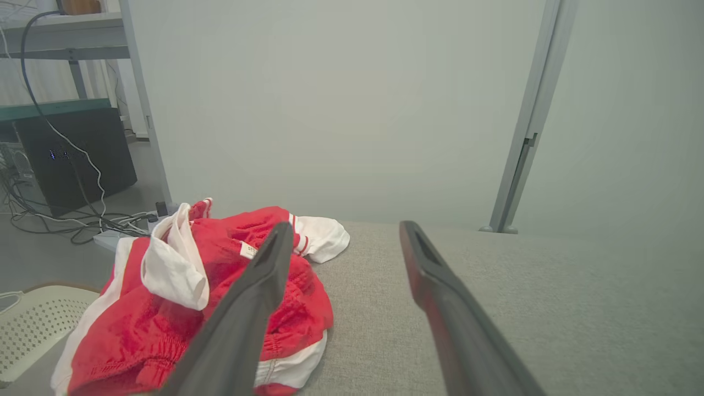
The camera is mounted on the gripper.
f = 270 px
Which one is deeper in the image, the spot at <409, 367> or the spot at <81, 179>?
the spot at <81, 179>
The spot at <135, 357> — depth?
~200 millimeters
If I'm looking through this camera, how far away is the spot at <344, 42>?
~604 millimeters
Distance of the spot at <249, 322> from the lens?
~68 millimeters
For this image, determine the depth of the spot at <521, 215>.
~740 millimeters
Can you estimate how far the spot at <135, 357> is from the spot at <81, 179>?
~1634 millimeters
